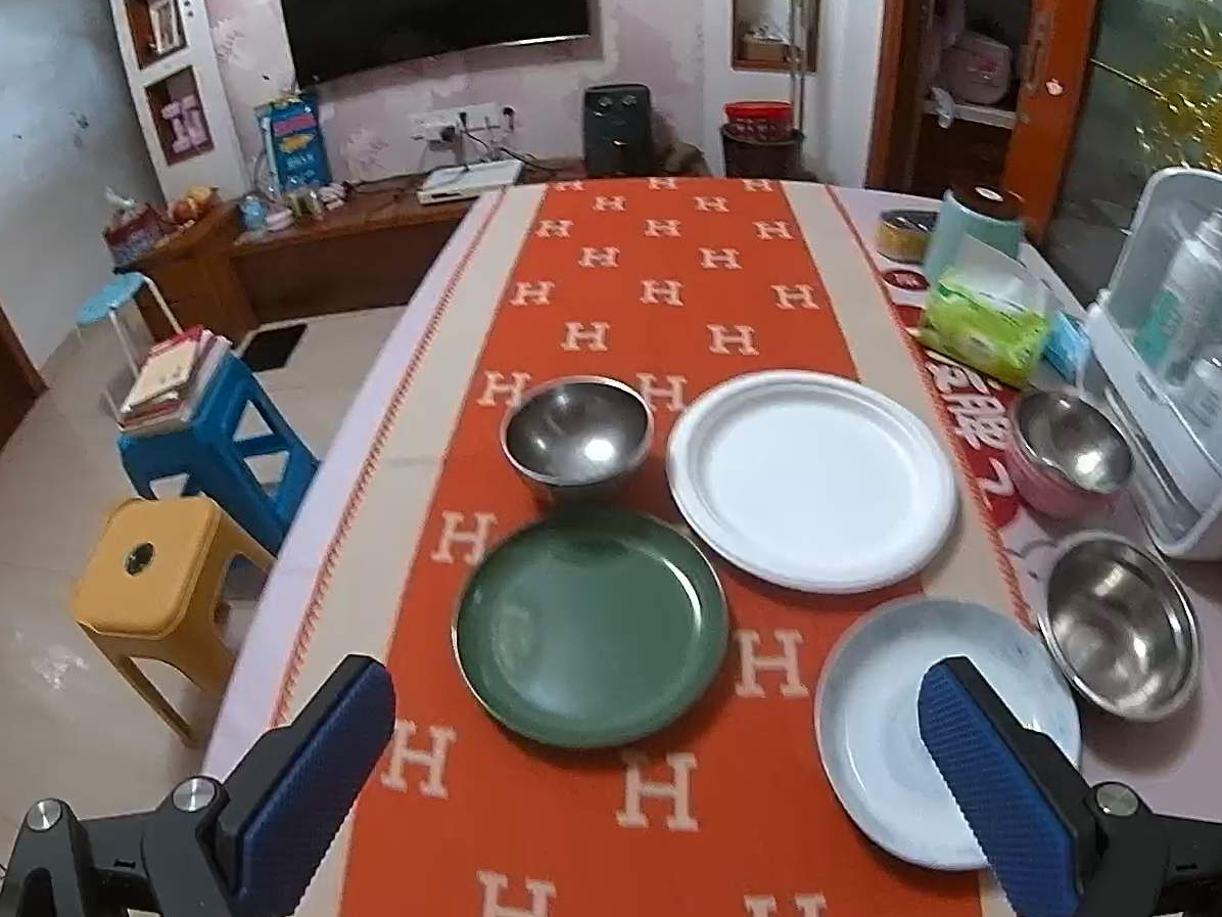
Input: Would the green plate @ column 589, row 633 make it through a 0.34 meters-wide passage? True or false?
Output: true
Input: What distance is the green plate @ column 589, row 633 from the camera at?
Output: 0.402 meters
